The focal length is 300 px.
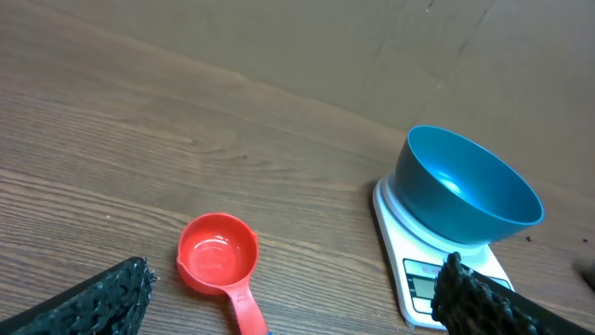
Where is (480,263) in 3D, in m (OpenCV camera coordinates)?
(0.214, 0.112, 0.353)

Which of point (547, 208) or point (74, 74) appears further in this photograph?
point (547, 208)

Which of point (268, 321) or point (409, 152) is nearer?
point (268, 321)

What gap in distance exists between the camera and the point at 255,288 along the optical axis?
261mm

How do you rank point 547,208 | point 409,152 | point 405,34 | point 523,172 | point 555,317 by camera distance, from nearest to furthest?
1. point 555,317
2. point 409,152
3. point 405,34
4. point 547,208
5. point 523,172

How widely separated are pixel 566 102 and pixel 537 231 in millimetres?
299

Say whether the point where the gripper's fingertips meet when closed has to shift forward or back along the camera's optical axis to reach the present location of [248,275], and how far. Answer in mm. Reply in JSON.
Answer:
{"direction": "forward", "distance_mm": 140}

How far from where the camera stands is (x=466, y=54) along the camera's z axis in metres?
0.563

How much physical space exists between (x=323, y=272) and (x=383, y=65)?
17.00 inches

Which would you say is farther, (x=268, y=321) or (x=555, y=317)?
(x=268, y=321)

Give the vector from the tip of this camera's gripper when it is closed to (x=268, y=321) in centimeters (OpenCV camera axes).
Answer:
(-2.4, 9.0, 14.8)

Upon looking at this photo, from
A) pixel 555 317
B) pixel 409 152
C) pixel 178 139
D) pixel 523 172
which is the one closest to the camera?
pixel 555 317

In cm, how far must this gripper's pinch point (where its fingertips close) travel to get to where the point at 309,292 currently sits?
19.8

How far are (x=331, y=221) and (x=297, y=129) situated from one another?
19.2 cm

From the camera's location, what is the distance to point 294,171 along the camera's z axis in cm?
40.7

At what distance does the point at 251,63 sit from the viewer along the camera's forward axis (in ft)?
1.896

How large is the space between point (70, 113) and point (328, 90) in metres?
0.429

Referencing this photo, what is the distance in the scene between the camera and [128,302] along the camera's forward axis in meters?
0.084

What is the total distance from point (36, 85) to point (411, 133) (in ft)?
1.522

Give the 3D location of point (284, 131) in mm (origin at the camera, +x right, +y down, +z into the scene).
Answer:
(-22, -58, 477)

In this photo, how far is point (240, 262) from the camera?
0.830 ft

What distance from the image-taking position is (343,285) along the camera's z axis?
29.5cm

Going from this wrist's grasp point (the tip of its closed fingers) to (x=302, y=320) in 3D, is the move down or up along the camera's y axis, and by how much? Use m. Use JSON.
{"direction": "down", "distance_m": 0.095}

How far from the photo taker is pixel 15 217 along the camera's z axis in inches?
9.35

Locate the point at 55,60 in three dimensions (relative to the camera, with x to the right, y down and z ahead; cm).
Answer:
(-33.8, -15.0, 41.5)

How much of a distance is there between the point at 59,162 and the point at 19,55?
0.738ft

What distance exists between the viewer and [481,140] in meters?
0.675
